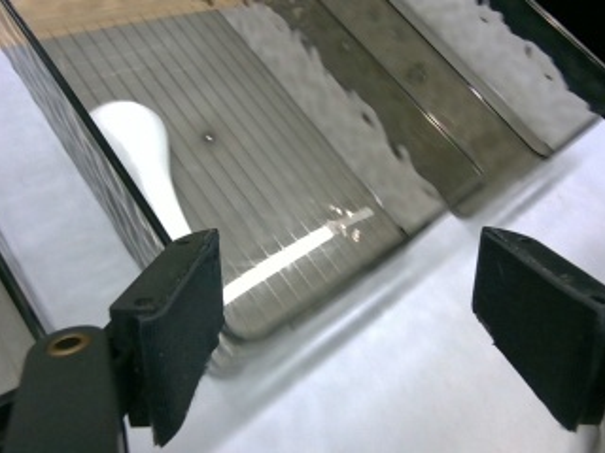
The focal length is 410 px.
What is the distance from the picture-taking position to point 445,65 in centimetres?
24.9

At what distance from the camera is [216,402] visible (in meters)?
0.193

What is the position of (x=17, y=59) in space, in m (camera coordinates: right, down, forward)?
(-0.150, -0.088, 0.220)

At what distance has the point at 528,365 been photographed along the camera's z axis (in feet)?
0.265

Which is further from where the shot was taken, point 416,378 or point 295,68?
point 295,68

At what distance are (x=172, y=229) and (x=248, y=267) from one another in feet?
0.147

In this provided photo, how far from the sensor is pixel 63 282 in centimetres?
19.9

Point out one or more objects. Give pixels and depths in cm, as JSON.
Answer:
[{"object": "white plastic spoon", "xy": [140, 150], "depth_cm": 22.5}]

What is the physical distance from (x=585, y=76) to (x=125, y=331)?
0.385m

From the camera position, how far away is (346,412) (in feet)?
0.681

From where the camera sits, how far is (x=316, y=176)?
0.273 metres

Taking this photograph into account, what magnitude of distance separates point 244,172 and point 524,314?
0.201 metres

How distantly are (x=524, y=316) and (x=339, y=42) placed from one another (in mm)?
233

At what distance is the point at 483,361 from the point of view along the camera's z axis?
9.59 inches

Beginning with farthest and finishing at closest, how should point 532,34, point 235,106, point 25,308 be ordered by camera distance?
point 532,34 > point 235,106 > point 25,308

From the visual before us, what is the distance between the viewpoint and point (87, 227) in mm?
215

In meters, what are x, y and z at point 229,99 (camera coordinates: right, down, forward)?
(-0.050, -0.088, 0.284)
